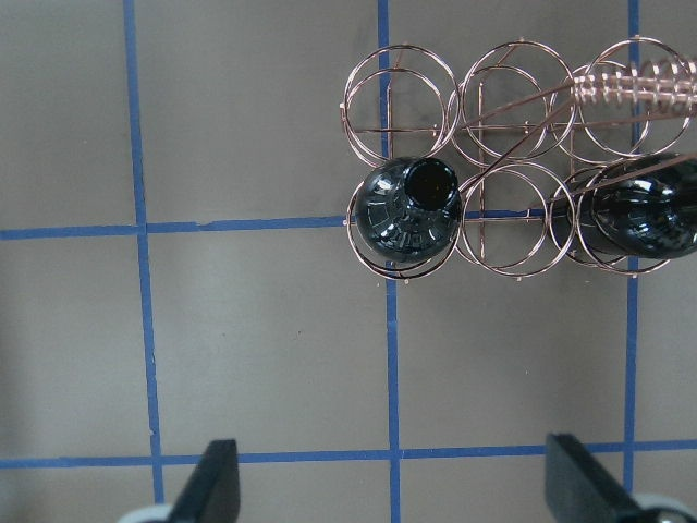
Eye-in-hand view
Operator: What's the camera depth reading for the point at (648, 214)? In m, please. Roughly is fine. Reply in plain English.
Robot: It's about 0.32 metres away.
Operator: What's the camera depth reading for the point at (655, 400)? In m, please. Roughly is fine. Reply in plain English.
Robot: It's about 0.51 metres away.
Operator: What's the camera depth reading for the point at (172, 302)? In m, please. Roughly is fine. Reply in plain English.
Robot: It's about 0.50 metres away.
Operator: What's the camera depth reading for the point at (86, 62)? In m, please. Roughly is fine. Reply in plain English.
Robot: It's about 0.48 metres away.
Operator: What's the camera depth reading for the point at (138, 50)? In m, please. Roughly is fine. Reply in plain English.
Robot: It's about 0.48 metres away.
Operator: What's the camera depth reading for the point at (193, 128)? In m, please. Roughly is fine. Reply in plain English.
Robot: It's about 0.49 metres away.
